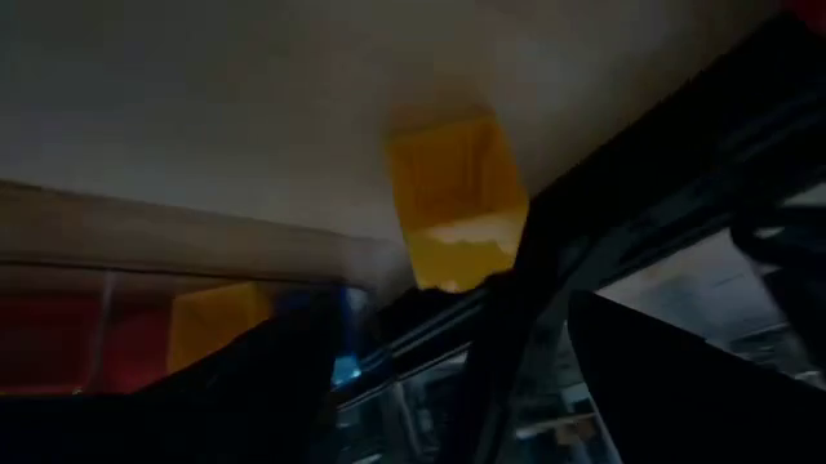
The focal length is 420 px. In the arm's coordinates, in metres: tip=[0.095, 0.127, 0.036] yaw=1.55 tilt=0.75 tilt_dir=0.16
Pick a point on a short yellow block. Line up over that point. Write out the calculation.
Short yellow block: at (458, 193)
Spot straight below the gripper: (447, 259)
Offset right in the image ~ 0.004 m
Offset up in the image ~ 0.016 m
Image right, in the arm's axes = (cos(yaw), sin(yaw)) = (cos(1.55), sin(1.55)) = (0.021, 1.000)
Image up, in the arm's axes = (-sin(yaw), cos(yaw)) = (-1.000, 0.021)
Move = offset right * image right + offset up * image up = 0.004 * (0.021, 1.000) + 0.016 * (-1.000, 0.021) = (-0.016, 0.004) m
New position = tip + move = (0.095, 0.127) + (-0.016, 0.004) = (0.079, 0.131) m
Length of the move = sqrt((-0.016)**2 + 0.004**2) = 0.016 m
Lined up already (within 0.02 m)? 0.016 < 0.02, so yes
